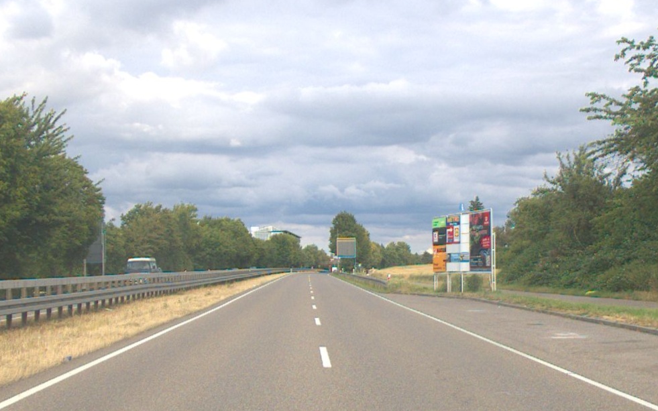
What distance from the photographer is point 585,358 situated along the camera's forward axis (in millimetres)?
18098

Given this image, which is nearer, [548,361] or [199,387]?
[199,387]

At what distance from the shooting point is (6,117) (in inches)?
2308

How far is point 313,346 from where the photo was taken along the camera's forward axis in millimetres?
20553

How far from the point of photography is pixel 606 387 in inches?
528

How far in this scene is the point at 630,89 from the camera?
124 ft

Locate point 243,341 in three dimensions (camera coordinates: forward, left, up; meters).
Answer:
(21.56, 1.70, -2.59)

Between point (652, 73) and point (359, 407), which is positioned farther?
point (652, 73)

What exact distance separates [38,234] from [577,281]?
33.0m

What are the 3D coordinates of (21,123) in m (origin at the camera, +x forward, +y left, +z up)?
(61.02, 17.07, 4.36)

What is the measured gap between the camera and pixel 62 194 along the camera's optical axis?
6896cm

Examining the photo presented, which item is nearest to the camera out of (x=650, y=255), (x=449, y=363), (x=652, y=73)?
(x=449, y=363)

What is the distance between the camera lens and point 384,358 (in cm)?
1802

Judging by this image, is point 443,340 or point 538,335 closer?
point 443,340

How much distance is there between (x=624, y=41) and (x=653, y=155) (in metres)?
4.10

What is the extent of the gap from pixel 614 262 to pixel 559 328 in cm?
2770

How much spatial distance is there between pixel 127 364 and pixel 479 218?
37470mm

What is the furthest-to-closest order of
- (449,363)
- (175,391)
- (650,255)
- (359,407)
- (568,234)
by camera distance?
(568,234) → (650,255) → (449,363) → (175,391) → (359,407)

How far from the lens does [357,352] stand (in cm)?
1910

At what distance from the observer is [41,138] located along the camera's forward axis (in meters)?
68.8

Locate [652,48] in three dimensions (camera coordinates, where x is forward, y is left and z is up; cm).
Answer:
(3733, -1118, 516)

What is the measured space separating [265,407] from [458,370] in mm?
4833

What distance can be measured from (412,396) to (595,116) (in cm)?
2817
